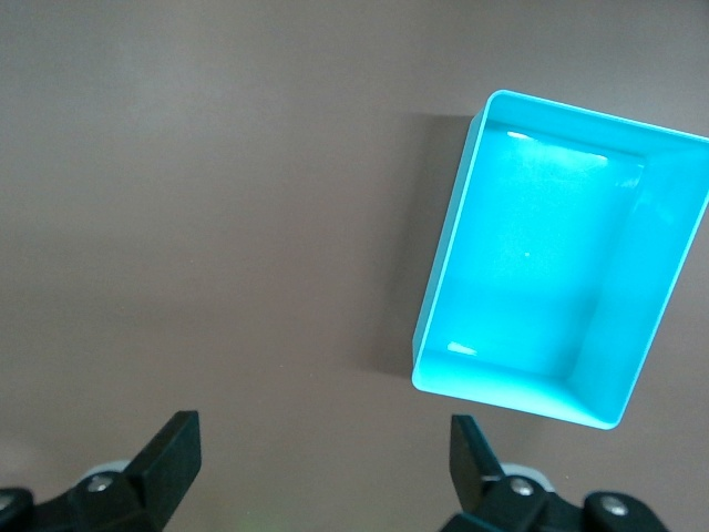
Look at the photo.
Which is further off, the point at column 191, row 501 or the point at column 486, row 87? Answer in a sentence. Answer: Ranking the point at column 191, row 501 and the point at column 486, row 87 by depth, the farther comes out as the point at column 191, row 501.
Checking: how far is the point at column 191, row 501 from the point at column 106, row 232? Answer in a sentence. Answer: The distance of the point at column 191, row 501 from the point at column 106, row 232 is about 0.408 m.
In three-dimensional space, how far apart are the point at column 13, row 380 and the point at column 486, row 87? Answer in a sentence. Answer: The distance from the point at column 13, row 380 to the point at column 486, row 87 is 0.736 m.
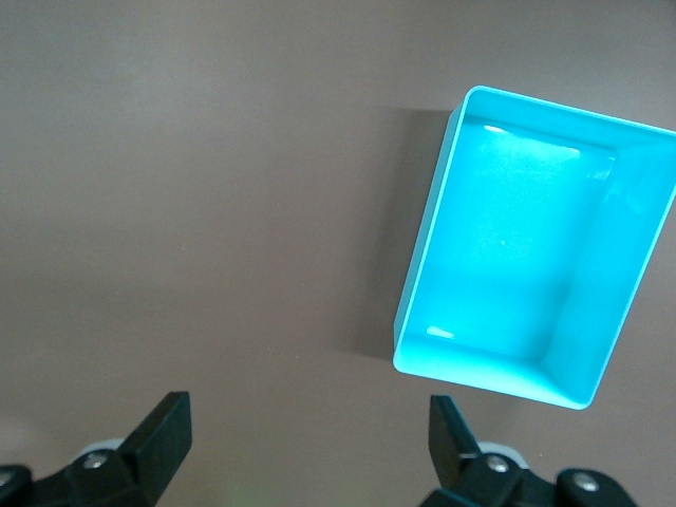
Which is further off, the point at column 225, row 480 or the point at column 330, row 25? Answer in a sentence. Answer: Ranking the point at column 225, row 480 and the point at column 330, row 25 by depth, the farther comes out as the point at column 225, row 480.
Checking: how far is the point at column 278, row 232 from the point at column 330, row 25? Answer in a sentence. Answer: The distance of the point at column 278, row 232 from the point at column 330, row 25 is about 0.261 m.
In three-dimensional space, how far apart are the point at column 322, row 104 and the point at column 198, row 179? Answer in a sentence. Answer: The distance from the point at column 322, row 104 to the point at column 198, row 179 is 0.186 m.
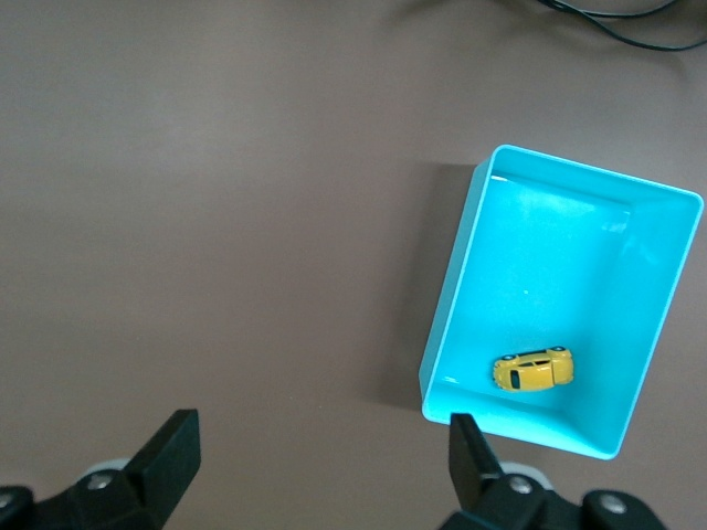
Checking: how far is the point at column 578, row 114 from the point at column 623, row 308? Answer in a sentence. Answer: The distance of the point at column 578, row 114 from the point at column 623, row 308 is about 0.256 m.
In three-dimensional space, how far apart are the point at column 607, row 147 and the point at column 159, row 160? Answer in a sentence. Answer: The distance from the point at column 607, row 147 to the point at column 159, row 160 is 0.580 m.
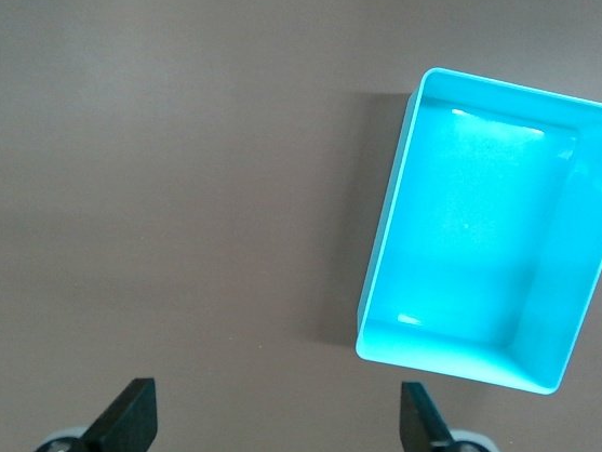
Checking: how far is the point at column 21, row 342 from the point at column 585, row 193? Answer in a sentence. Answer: The distance of the point at column 21, row 342 from the point at column 585, row 193 is about 0.771 m.
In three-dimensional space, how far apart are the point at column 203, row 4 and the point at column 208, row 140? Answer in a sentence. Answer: The distance from the point at column 203, row 4 to the point at column 208, row 140 is 0.158 m.
